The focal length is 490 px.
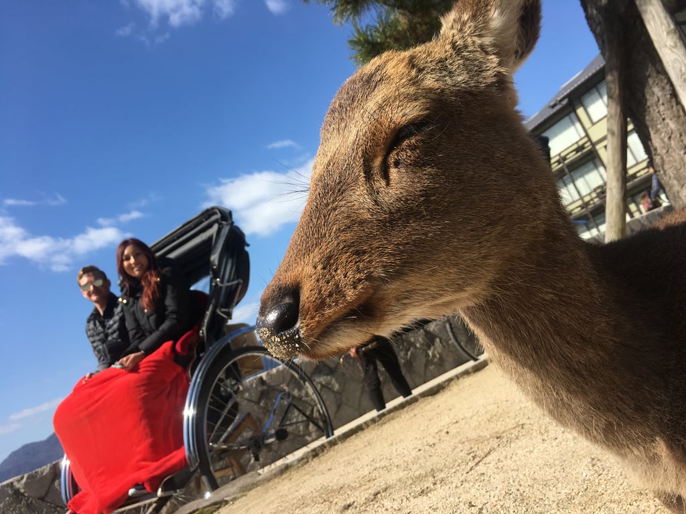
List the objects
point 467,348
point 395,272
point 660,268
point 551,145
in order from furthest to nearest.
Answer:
1. point 551,145
2. point 467,348
3. point 660,268
4. point 395,272

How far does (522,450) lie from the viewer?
110 inches

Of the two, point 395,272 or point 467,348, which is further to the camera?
point 467,348

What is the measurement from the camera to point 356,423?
611 centimetres

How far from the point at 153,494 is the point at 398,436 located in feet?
6.83

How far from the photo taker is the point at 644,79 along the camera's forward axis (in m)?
4.32

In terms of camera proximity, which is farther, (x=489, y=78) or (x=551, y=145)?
(x=551, y=145)

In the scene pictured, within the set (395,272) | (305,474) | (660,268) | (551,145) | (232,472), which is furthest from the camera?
(551,145)

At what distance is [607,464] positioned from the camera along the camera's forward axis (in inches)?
90.6

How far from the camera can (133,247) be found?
449cm

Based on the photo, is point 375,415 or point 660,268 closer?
point 660,268

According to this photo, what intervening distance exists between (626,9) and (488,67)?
3.48m

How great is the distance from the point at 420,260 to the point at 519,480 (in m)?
1.50

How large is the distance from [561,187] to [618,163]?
254 centimetres

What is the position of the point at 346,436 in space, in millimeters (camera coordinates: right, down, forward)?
(38, 1869, 5094)

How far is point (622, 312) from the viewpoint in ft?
5.31

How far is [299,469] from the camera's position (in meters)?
4.45

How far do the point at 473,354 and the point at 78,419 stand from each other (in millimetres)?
5051

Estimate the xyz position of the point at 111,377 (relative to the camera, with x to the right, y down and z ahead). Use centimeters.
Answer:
(-185, 97, 391)

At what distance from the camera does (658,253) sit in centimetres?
187

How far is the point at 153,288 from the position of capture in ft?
14.4

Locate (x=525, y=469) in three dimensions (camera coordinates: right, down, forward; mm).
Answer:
(931, 1085, 2492)

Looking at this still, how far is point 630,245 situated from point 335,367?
16.6 feet
